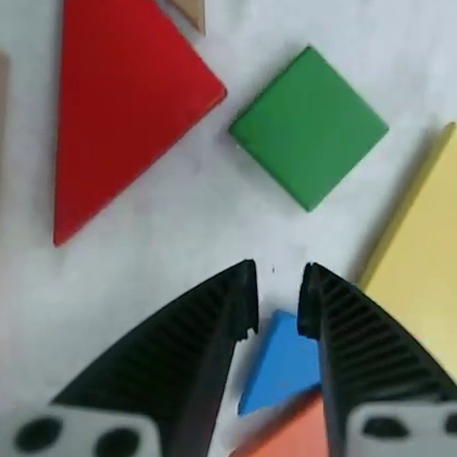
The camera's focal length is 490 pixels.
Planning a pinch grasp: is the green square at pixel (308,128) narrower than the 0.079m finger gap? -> Yep
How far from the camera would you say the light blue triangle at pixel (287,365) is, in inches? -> Approximately 6.3in.
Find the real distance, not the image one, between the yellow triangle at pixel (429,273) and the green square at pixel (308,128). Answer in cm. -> It comes to 6.1cm.
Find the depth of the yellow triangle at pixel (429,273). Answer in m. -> Looks like 0.160m.
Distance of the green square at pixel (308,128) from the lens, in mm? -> That's 153mm.
